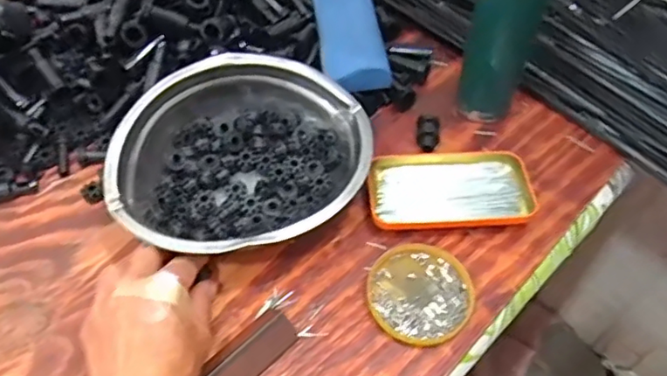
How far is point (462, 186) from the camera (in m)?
0.521
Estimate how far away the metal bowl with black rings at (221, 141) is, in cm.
51.0
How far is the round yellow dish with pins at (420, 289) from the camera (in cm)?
47.1
